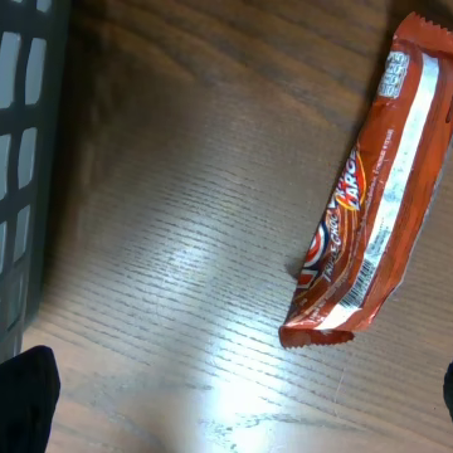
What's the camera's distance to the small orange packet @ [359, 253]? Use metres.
0.205 m
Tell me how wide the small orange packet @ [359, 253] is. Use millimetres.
45 mm
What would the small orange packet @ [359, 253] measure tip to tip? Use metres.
0.167 m
